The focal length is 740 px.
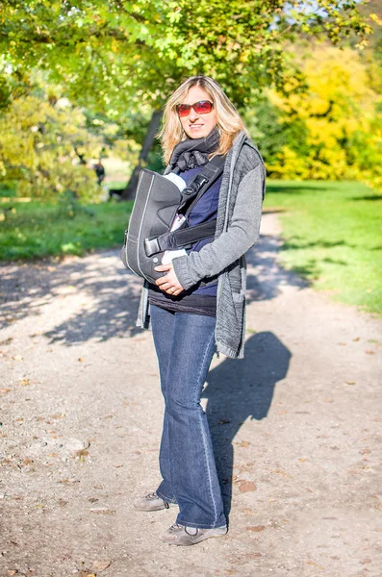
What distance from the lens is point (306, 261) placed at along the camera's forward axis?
13047 millimetres

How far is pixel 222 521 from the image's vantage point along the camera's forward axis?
11.3ft

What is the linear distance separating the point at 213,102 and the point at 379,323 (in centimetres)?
521

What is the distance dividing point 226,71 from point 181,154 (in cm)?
559

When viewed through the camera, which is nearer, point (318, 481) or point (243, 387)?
point (318, 481)

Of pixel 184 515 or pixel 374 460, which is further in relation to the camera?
pixel 374 460

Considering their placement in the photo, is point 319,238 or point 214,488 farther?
point 319,238

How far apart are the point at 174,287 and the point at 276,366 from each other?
3435 millimetres

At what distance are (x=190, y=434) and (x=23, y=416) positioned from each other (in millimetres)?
2132

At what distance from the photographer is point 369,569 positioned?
10.3 feet

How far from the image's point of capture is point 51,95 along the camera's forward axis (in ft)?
38.8

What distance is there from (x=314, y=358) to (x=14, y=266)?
630 centimetres

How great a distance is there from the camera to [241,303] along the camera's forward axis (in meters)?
3.35

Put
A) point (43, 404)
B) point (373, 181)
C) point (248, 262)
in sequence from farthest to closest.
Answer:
point (373, 181) → point (248, 262) → point (43, 404)

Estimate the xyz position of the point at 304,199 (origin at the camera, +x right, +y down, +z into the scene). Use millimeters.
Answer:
(4556, -3571, 29594)

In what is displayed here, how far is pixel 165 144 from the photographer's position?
12.1 ft

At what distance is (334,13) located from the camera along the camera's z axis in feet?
24.7

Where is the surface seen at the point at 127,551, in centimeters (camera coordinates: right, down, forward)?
(-29, 119, 333)

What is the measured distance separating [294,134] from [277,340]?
39.3 m

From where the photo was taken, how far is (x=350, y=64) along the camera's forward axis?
46719 millimetres

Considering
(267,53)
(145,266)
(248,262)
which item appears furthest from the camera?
(248,262)

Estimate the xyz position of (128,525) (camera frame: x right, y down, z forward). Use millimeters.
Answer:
(-306, 1159, 3604)

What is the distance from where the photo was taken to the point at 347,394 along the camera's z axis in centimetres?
564
